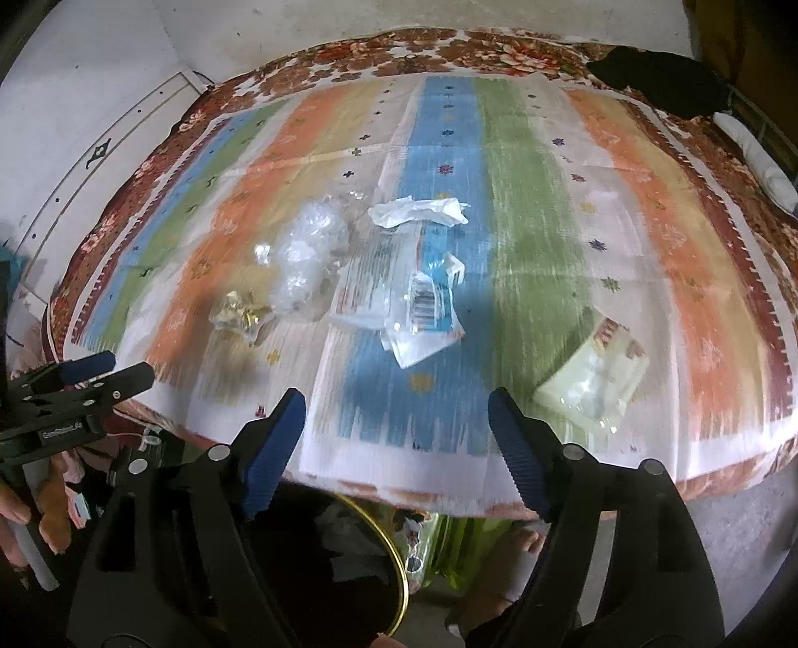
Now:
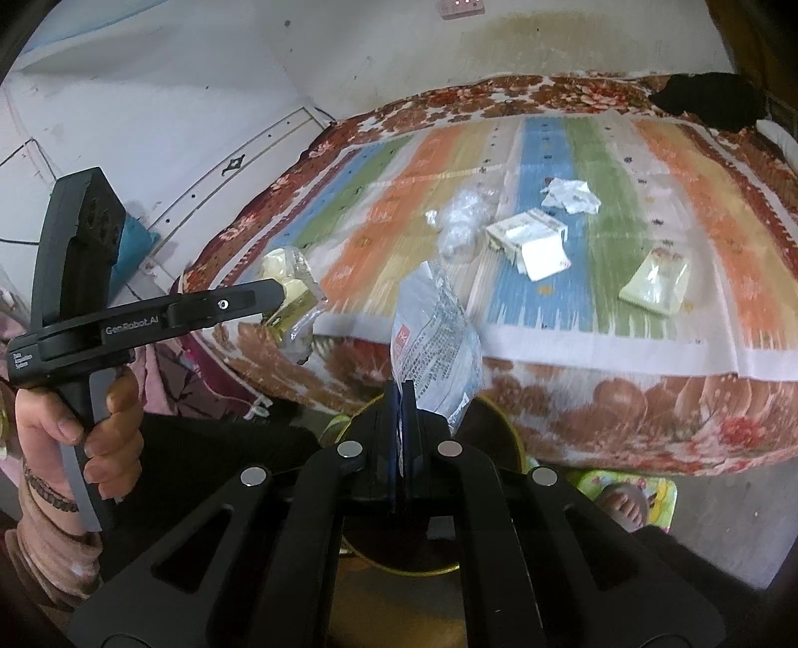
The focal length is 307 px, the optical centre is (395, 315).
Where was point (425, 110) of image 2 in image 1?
[309, 68]
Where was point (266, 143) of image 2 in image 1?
[135, 121]
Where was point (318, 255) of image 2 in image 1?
[155, 289]
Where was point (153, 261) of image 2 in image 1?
[25, 288]
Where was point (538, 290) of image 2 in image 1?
[411, 383]
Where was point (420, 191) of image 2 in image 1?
[275, 184]
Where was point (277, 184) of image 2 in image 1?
[140, 171]
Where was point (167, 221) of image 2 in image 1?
[34, 236]
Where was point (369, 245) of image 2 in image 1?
[205, 276]
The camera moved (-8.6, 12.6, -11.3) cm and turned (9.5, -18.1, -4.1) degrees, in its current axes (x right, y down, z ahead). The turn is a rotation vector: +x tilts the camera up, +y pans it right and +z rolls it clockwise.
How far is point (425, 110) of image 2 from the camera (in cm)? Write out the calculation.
Match in image 1: (309, 68)
Lens distortion: too large to triangulate
Depth: about 105.7 cm
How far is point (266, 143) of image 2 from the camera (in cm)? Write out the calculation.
Match in image 1: (135, 121)
Lens distortion: too large to triangulate
Depth: about 117.7 cm
